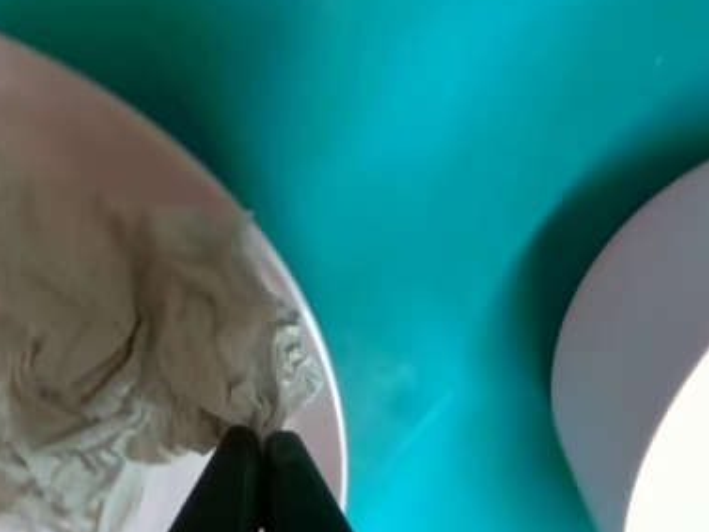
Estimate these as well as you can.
Distance (point column 702, row 438, the crumpled white-beige paper located at column 93, row 352) (centimeters): 11
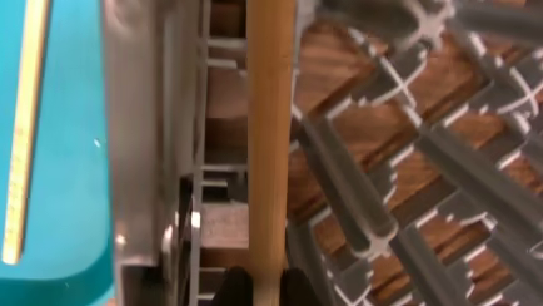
Distance (point column 218, row 10, point column 228, row 114) (centimeters): 4
